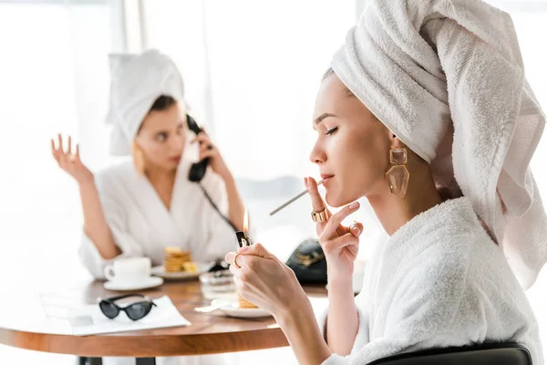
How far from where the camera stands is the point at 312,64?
9.95ft

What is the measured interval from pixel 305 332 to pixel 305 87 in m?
1.95

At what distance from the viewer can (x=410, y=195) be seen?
1267 millimetres

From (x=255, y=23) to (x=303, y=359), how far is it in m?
1.99

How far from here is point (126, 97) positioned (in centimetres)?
271

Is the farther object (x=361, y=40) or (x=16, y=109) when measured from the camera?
(x=16, y=109)

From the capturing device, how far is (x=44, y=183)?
9.25ft

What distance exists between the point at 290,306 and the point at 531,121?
51cm

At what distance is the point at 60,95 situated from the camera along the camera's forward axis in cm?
279

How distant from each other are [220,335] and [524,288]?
652 millimetres

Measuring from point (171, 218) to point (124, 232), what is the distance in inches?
7.6

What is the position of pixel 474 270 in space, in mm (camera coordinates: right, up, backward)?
(309, -135, -1097)

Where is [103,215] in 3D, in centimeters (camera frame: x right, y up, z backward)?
(-60, -12, -251)

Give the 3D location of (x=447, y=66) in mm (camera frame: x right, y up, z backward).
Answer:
(282, 189, -1158)

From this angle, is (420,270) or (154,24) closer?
(420,270)

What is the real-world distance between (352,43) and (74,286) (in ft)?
4.28

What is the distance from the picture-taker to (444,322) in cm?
104

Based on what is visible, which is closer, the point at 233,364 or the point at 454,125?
the point at 454,125

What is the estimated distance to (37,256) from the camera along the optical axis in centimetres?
290

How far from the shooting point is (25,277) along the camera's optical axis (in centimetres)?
282

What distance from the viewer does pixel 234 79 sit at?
9.79ft
